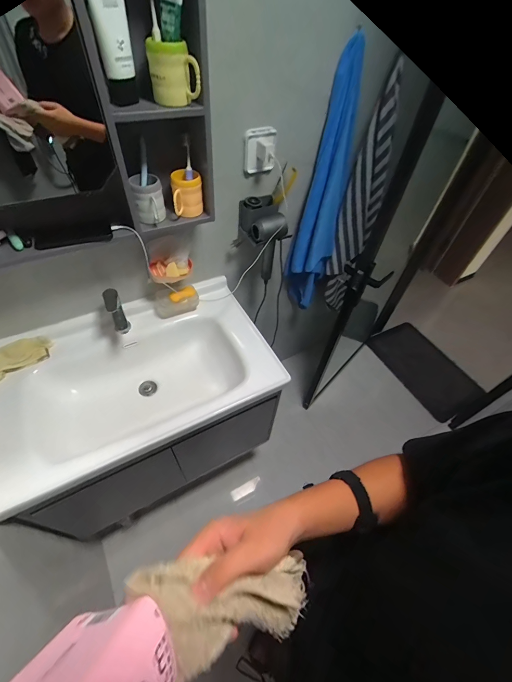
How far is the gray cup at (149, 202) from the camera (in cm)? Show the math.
Edge pixels: (137, 174), (153, 225)
Physical size ≈ 13.6 cm
Apparent size = √((153 − 137)² + (225 − 174)²) = 53 px
Focal length ≈ 300 px
Depth = focal length × physical size ÷ apparent size = 300 × 13.6 ÷ 53 = 77.0 cm
